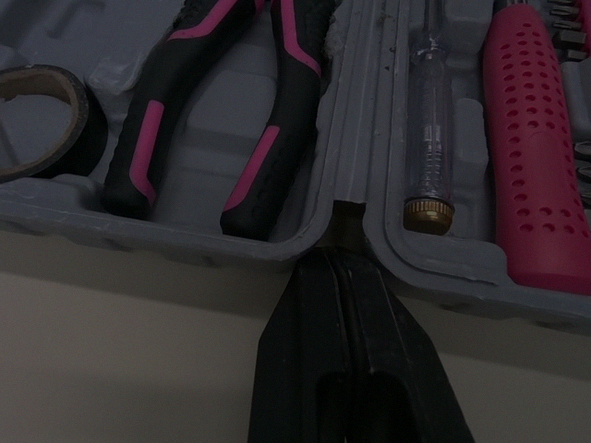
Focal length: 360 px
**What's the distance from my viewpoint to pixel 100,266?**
0.098 meters.

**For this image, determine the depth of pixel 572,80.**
0.116 meters.

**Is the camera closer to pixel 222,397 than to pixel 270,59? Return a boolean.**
True

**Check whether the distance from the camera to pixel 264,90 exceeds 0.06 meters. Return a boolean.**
True

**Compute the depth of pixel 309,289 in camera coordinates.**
0.074 meters.

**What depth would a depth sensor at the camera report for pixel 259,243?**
0.078 meters.

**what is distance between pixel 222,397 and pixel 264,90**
0.089 meters.

